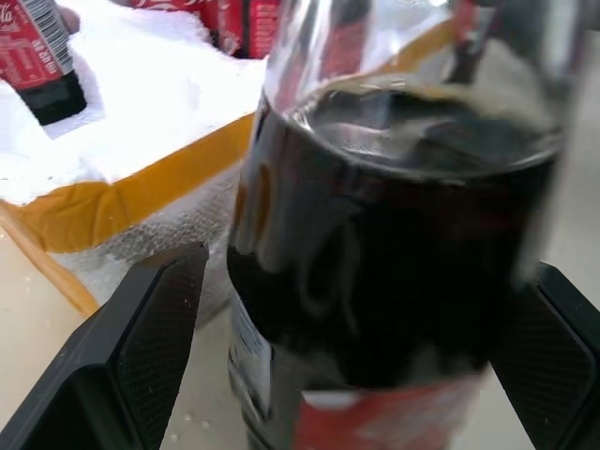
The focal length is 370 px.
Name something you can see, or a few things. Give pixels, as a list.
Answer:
- bottle [394,263]

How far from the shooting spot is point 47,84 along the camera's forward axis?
148 mm

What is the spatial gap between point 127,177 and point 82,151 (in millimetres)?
15

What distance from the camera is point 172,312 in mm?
75

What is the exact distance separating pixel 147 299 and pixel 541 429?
7.6 centimetres

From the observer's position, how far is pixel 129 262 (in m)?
0.112

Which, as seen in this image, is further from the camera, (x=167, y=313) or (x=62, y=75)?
(x=62, y=75)

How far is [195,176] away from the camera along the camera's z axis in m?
0.112

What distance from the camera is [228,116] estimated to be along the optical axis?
0.115m

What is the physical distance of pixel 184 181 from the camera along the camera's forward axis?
110mm

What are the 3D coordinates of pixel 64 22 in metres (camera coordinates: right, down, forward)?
(-0.099, -0.085, 0.153)

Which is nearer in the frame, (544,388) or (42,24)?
(544,388)

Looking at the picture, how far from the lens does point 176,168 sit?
10.6 centimetres

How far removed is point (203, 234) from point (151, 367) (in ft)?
0.212

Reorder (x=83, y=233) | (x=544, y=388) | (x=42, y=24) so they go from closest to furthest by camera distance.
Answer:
1. (x=544, y=388)
2. (x=83, y=233)
3. (x=42, y=24)

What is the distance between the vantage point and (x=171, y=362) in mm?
74

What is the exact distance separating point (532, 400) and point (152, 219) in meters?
0.102

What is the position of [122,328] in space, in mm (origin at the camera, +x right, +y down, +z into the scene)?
(-30, 17, 61)
